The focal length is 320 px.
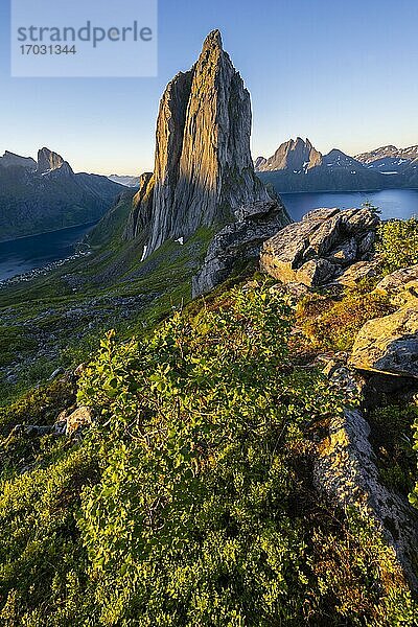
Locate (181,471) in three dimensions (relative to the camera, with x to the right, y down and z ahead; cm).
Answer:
(-61, 348, 702)

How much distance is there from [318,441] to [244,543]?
11.1 feet

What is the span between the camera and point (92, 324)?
1745 inches

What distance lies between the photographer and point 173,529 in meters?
7.24

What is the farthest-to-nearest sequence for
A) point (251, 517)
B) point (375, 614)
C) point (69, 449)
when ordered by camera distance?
point (69, 449) → point (251, 517) → point (375, 614)

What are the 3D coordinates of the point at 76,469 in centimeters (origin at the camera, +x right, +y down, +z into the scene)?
(-469, 554, 1134)

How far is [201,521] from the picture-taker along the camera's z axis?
314 inches

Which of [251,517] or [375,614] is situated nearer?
[375,614]

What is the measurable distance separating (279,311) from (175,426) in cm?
434

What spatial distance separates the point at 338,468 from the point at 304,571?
2383mm

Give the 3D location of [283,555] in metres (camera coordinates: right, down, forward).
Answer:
(1.64, 5.32, 7.03)

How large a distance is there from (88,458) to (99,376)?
6887mm

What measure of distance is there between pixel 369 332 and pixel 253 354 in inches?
226

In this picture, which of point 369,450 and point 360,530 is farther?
point 369,450

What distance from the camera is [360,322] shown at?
14.1m

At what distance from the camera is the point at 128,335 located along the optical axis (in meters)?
31.7

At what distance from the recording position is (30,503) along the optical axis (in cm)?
1052

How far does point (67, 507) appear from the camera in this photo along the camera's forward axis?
9.95 m

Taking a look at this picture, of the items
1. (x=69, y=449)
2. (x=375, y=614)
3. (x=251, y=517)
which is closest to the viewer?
(x=375, y=614)

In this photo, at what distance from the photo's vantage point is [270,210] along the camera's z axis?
125ft

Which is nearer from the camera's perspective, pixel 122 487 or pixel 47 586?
pixel 122 487

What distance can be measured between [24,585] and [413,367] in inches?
483

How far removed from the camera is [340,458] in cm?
831
